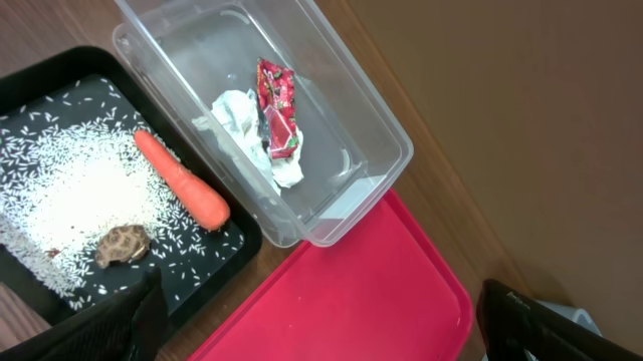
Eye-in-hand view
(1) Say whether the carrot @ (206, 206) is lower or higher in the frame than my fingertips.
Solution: higher
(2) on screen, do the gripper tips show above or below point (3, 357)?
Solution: above
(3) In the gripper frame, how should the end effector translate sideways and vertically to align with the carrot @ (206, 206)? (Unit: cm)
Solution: left by 12, down by 10
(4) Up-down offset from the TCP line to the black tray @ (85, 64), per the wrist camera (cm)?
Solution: up by 3
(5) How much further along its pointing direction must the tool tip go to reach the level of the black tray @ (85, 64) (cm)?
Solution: 28
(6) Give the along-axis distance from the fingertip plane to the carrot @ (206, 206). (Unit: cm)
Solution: 23
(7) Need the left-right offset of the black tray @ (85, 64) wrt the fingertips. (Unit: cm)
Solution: left by 25
